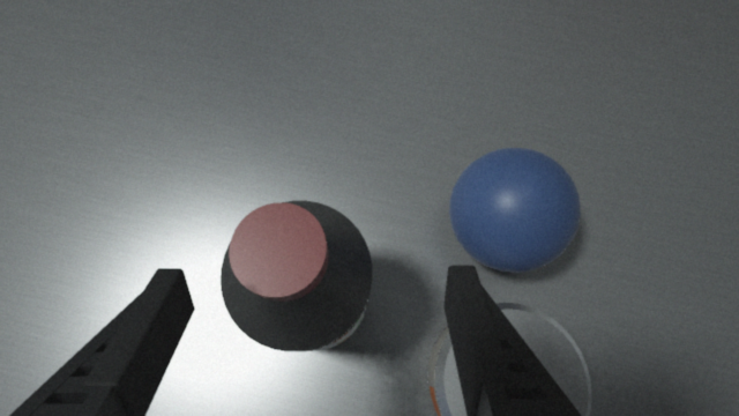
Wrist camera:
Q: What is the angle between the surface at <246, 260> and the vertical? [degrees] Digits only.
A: 90
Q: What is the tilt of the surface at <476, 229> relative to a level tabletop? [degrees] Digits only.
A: 63
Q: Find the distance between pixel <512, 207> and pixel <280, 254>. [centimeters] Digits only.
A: 13.5
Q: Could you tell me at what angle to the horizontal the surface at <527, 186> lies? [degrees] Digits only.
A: 8
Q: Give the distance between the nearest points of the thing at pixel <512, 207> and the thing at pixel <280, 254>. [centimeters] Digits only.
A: 5.9
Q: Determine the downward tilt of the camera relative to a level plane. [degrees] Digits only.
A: 72
